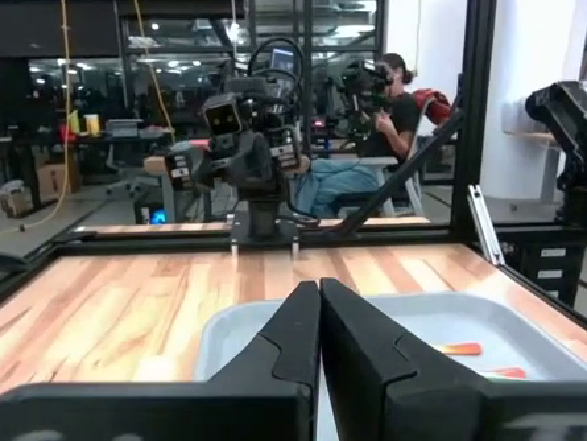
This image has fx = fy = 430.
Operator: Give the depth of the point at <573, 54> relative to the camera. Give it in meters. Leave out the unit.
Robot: 4.02
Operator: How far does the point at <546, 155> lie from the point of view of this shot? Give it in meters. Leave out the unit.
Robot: 4.54
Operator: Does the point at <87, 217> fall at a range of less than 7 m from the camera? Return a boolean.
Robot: True
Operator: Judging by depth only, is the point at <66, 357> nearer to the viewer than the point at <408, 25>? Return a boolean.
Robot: True
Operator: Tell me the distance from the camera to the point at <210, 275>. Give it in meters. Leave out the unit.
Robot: 0.67
